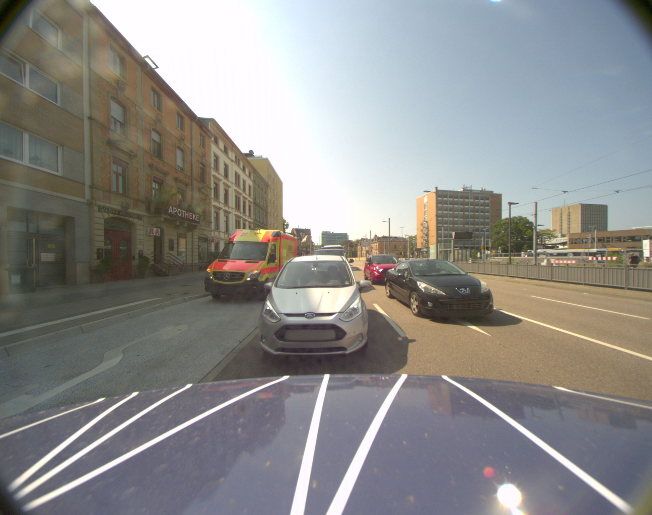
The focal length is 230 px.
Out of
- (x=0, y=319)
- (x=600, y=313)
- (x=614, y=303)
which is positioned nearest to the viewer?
(x=0, y=319)

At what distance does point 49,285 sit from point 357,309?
53.3 feet

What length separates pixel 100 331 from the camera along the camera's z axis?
4.69 metres

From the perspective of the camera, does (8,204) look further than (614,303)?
Yes

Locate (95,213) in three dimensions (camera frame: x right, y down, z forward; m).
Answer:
(-12.99, -2.63, 12.81)

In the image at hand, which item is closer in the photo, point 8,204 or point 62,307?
point 62,307

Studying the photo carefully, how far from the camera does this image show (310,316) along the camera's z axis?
10.4 feet

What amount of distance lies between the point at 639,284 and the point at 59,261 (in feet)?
83.3

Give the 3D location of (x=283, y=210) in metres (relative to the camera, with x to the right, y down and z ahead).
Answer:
(-12.26, -13.86, 63.72)

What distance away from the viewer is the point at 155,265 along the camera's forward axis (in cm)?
1706

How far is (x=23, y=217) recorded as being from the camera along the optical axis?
34.0 ft

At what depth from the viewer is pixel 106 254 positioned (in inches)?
544

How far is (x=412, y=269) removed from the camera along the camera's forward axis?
679 cm

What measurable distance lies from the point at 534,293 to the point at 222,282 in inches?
503

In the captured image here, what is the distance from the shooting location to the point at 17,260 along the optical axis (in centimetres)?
1019

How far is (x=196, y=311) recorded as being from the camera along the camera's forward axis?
270 inches

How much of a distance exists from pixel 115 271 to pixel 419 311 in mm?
17960

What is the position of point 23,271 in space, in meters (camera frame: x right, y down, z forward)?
(-11.81, 0.44, 8.90)

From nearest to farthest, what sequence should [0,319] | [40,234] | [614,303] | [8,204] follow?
[0,319]
[614,303]
[8,204]
[40,234]

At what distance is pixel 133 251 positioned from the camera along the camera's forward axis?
608 inches

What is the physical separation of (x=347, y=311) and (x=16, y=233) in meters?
15.8

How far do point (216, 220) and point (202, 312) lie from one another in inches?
937

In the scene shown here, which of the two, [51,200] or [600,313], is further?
[51,200]
